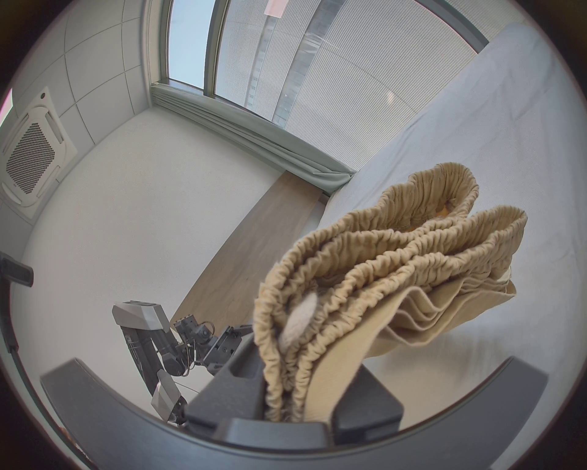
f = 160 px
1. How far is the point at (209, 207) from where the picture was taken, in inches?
The depth is 42.1 inches.
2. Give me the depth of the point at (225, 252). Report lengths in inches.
Roughly 38.1 inches from the viewpoint.
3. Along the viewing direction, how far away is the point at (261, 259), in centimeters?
Estimated at 101.6 centimeters.
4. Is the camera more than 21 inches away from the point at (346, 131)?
yes
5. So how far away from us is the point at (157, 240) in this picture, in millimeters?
Depth: 870 millimeters.
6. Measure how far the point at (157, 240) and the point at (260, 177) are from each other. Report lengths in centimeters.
Around 94.2 centimeters, point to point.
